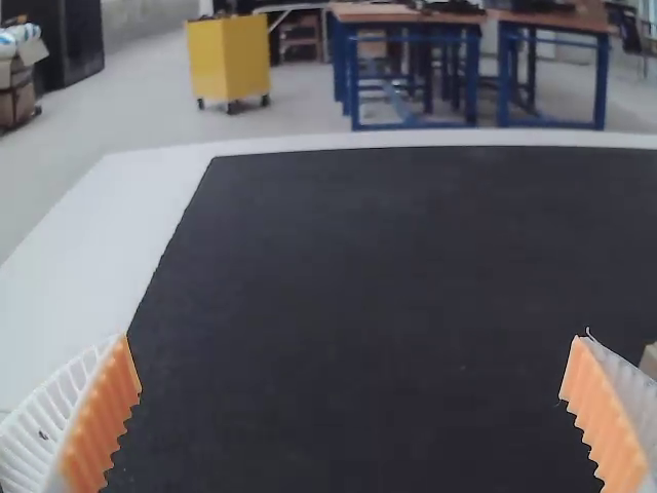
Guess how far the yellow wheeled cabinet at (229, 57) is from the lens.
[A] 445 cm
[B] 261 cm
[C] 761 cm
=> A
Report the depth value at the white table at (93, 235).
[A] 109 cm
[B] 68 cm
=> B
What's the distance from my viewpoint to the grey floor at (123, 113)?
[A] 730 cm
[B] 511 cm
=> B
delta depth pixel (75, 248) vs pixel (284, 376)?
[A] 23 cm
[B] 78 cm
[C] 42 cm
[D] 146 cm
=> A
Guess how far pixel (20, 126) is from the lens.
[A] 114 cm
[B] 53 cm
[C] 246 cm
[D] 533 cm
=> D
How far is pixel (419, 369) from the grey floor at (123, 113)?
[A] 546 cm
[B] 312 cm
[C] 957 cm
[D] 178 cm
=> A
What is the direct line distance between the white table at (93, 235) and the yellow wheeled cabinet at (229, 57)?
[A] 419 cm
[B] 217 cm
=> A
